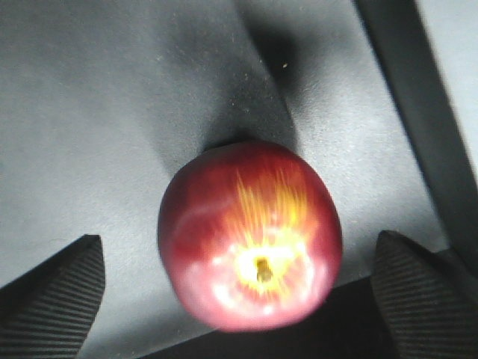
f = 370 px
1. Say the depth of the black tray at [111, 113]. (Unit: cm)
About 17.6 cm
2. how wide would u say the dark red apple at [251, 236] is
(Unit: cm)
About 6.5 cm
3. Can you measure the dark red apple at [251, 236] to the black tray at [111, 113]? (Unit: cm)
About 9.8 cm
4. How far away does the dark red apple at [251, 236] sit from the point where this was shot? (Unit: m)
About 0.121 m
